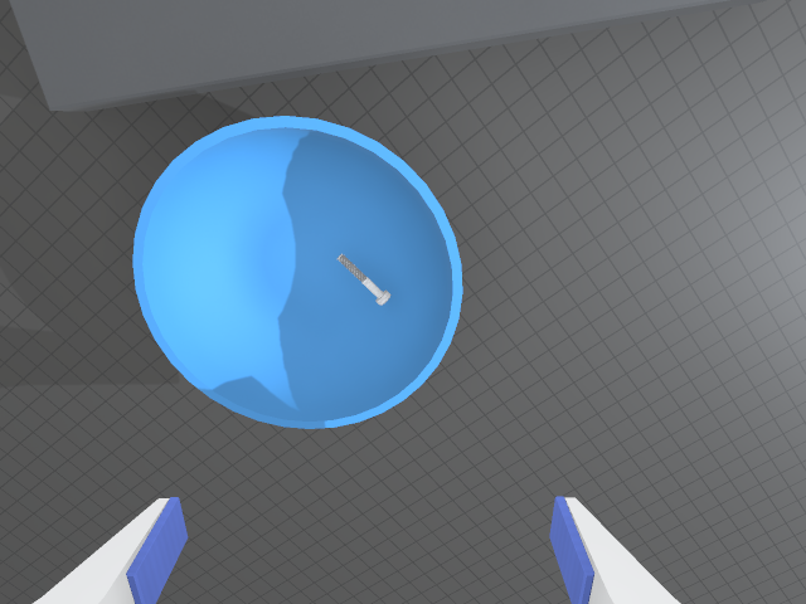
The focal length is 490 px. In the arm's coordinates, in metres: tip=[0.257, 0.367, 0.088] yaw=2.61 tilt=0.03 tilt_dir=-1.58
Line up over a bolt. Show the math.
Bolt: pixel (365, 281)
Spot straight below the gripper: (382, 382)
Error right in the picture ≈ -0.005 m
Error up in the picture ≈ 0.047 m
Picture right, in the arm's axes = (cos(yaw), sin(yaw)) = (cos(2.61), sin(2.61)) = (-0.862, 0.507)
Picture up, in the arm's axes = (-sin(yaw), cos(yaw)) = (-0.507, -0.862)
Move = error right * picture right + error up * picture up = -0.005 * (-0.862, 0.507) + 0.047 * (-0.507, -0.862) = (-0.020, -0.043) m
New position = tip + move = (0.257, 0.367) + (-0.020, -0.043) = (0.237, 0.324) m
Length of the move = sqrt((-0.020)^2 + (-0.043)^2) = 0.047 m
Lined up already (within 0.02 m)? 0.047 >= 0.02, so no
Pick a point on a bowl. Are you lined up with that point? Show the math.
Bowl: pixel (282, 278)
Spot straight below the gripper: (382, 382)
Error right in the picture ≈ -0.036 m
Error up in the picture ≈ 0.046 m
Picture right, in the arm's axes = (cos(yaw), sin(yaw)) = (cos(2.61), sin(2.61)) = (-0.862, 0.507)
Picture up, in the arm's axes = (-sin(yaw), cos(yaw)) = (-0.507, -0.862)
Move = error right * picture right + error up * picture up = -0.036 * (-0.862, 0.507) + 0.046 * (-0.507, -0.862) = (0.008, -0.058) m
New position = tip + move = (0.257, 0.367) + (0.008, -0.058) = (0.265, 0.309) m
Length of the move = sqrt(0.008^2 + (-0.058)^2) = 0.059 m
Lined up (within 0.02 m)? 0.059 >= 0.02, so no
